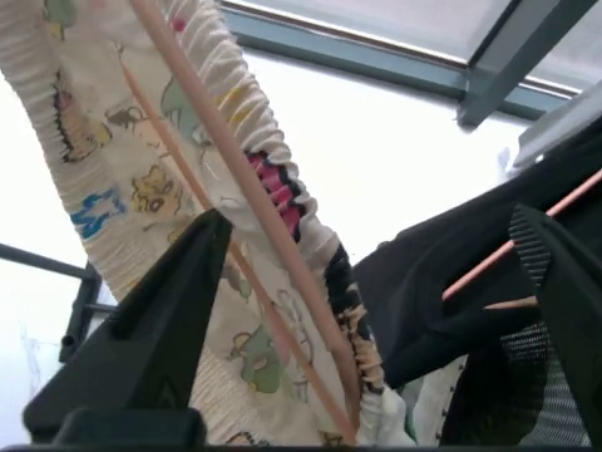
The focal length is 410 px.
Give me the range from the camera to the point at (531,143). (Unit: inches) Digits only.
45.1
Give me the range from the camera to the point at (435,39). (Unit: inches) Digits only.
45.2
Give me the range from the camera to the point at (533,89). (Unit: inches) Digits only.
48.4
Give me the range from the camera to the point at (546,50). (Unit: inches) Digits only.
35.1
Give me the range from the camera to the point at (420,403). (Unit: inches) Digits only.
27.6
